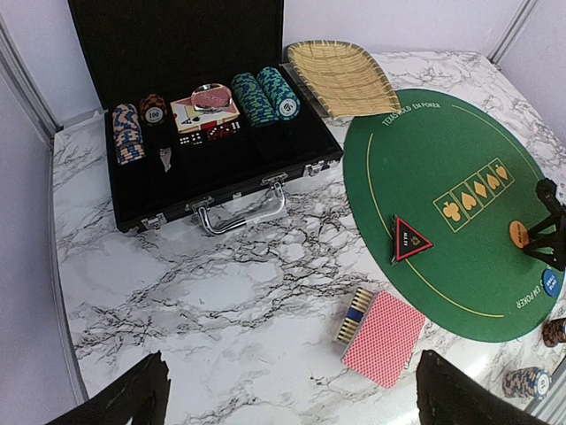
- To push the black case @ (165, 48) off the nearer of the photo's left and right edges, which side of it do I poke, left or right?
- Right.
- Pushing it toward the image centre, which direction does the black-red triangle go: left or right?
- Left.
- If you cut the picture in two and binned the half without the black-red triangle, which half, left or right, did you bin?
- Left.
